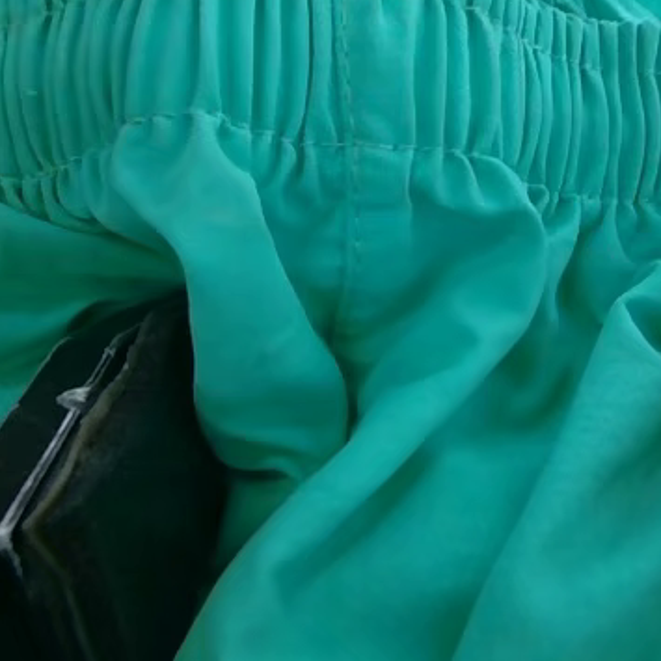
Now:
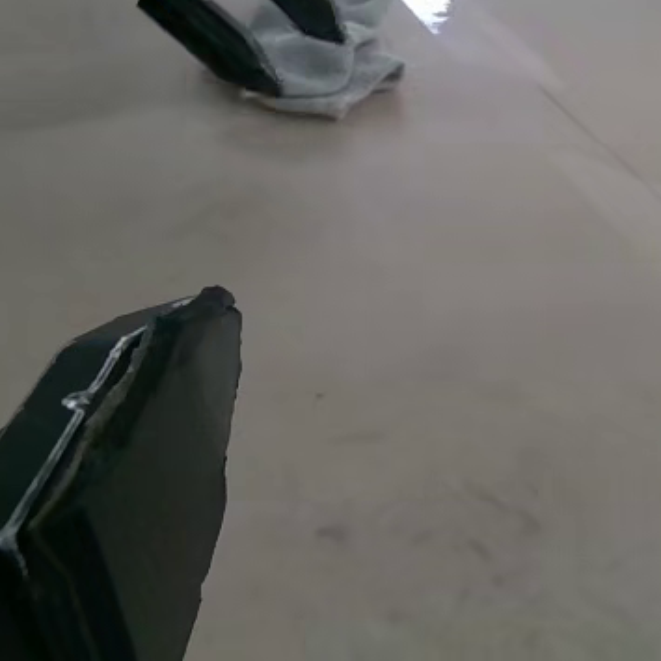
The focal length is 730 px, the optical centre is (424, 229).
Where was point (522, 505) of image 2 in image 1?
hidden
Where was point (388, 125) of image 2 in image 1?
out of view
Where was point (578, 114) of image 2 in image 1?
out of view
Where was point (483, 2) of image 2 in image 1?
out of view
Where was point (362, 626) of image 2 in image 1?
hidden
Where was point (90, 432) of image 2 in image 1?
on the gripper
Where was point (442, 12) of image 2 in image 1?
out of view
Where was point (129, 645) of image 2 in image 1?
on the gripper
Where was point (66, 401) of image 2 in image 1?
on the gripper
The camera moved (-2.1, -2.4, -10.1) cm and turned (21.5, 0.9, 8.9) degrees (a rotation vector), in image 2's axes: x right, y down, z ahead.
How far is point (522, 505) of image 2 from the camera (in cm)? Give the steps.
In image 1: hidden, so can't triangulate
Depth ≈ 22.0 cm
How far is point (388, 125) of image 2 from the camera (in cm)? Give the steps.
In image 1: out of view, so can't triangulate
Depth ≈ 39.2 cm
